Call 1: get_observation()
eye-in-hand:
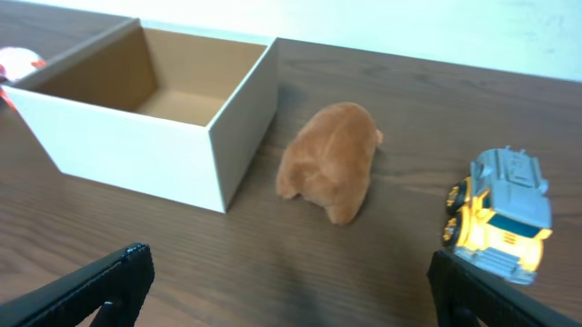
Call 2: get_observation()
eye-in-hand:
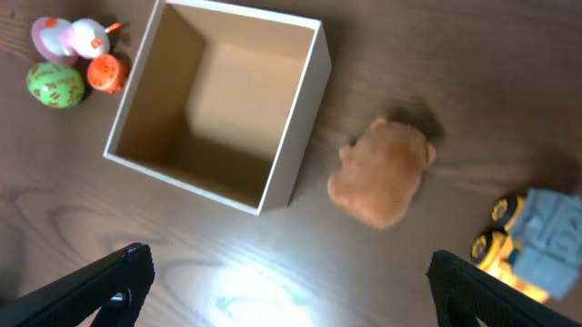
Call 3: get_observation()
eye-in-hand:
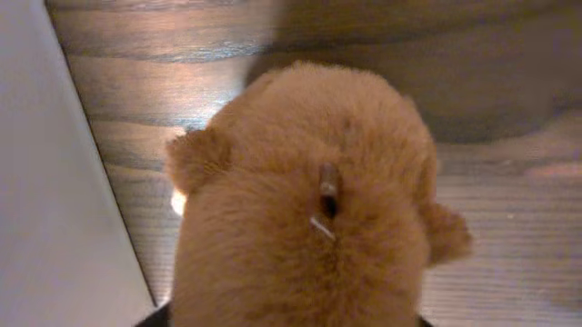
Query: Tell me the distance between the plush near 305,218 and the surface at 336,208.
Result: about 0.8 cm
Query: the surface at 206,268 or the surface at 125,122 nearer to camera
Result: the surface at 206,268
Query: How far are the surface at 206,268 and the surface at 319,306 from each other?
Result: about 2.4 cm
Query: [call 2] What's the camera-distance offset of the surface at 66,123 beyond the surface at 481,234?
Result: about 14.8 cm
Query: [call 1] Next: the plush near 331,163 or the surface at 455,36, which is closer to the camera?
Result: the plush near 331,163
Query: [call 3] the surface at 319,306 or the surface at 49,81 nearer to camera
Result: the surface at 319,306
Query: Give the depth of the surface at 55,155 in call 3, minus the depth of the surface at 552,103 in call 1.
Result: -35.3 cm
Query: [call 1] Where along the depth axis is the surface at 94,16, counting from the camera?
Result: about 63.2 cm
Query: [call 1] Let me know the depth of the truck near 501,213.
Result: about 21.9 cm
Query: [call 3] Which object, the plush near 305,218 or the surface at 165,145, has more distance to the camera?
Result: the surface at 165,145
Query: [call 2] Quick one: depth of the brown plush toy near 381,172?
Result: about 25.6 cm
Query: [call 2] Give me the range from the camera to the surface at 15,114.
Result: about 48.0 cm
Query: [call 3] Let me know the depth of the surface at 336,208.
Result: about 6.7 cm
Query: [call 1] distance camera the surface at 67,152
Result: about 27.3 cm
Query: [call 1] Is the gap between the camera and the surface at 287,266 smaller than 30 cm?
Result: yes
